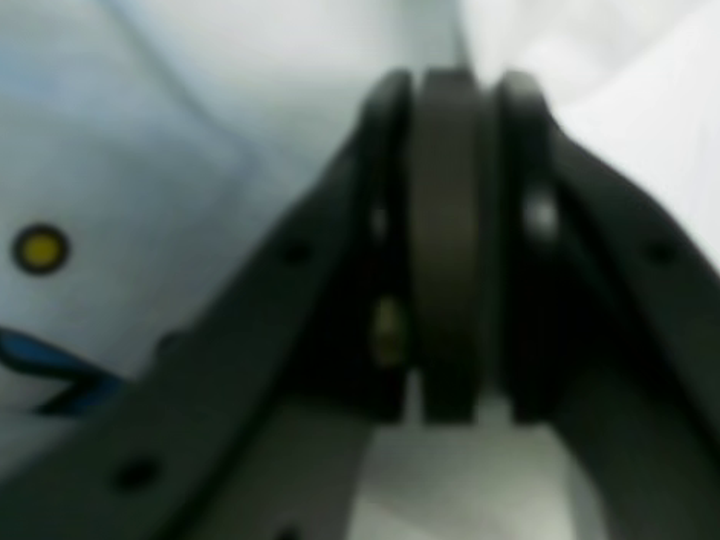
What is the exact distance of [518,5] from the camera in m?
0.12

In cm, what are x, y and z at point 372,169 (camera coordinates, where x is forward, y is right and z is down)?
(9.7, 0.2, -1.2)

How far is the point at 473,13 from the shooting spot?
118 mm

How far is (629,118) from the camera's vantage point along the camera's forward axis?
0.17 metres

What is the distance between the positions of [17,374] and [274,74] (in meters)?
0.08

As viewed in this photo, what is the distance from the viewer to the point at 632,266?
7.9 cm

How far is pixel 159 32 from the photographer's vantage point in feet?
0.48

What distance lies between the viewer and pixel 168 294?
0.16m

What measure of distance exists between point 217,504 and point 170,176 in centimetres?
10.2

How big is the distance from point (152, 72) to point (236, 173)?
23 millimetres

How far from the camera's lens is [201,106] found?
0.15 metres

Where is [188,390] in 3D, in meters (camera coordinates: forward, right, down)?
(0.070, -0.013, 0.009)

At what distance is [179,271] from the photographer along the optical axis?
0.16 m

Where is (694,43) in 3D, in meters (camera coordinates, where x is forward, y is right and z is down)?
(0.169, 0.072, -0.048)

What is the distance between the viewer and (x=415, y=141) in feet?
0.31

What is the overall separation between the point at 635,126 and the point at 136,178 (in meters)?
0.10
